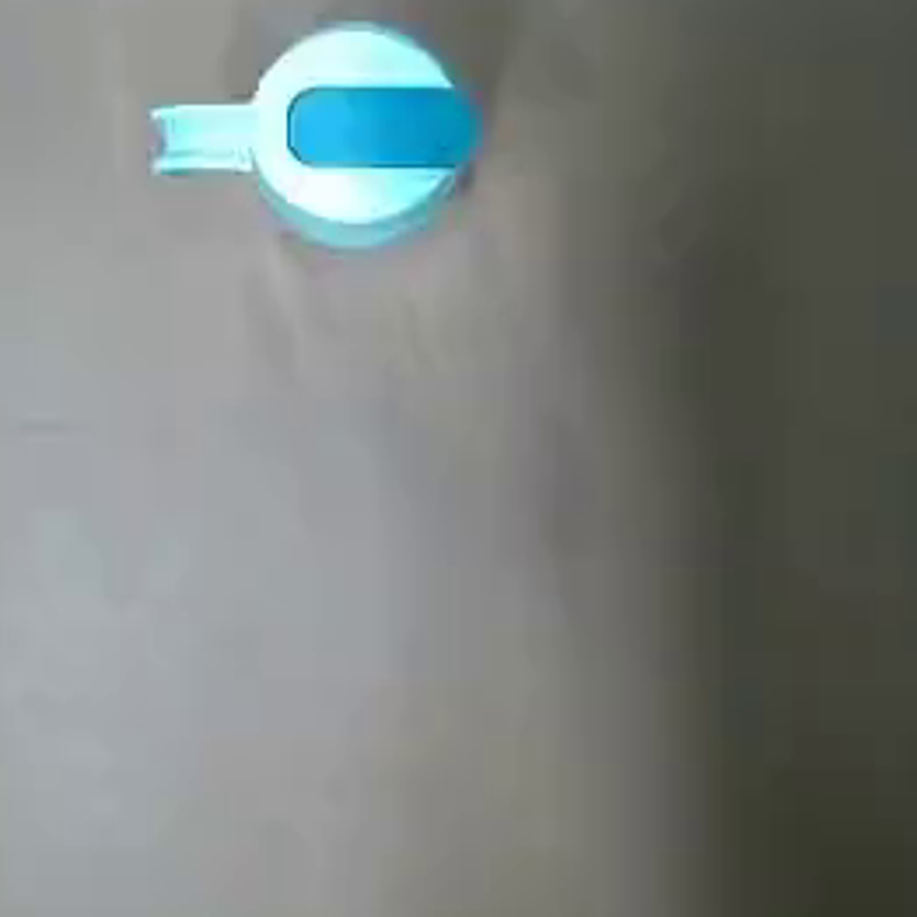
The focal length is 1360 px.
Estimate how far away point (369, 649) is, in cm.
61.4
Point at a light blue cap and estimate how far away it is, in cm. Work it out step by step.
Pixel: (358, 134)
Edge pixels: (281, 211), (358, 27)
Apparent span = √((358 − 281)² + (211 − 27)²) = 199 px
Real span ≈ 5.6 cm
Depth = focal length × real span ÷ apparent span = 1360 × 5.6 ÷ 199 = 38.3 cm
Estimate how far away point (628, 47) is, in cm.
55.8
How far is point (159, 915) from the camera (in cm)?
64.4
